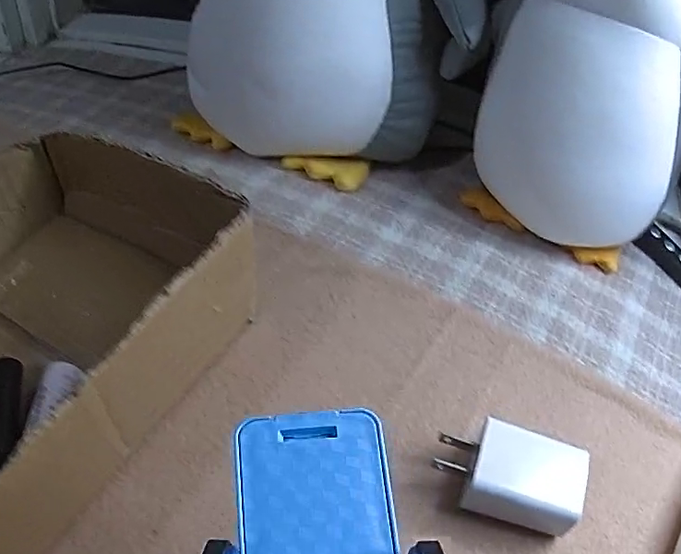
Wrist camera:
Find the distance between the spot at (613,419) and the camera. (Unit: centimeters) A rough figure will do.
25 cm
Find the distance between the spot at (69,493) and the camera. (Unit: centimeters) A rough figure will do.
18 cm
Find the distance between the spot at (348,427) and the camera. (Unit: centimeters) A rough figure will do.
13 cm
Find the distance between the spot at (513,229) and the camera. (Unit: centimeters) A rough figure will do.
35 cm
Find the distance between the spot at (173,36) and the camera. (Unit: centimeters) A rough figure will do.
52 cm
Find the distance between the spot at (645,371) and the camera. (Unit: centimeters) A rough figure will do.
28 cm
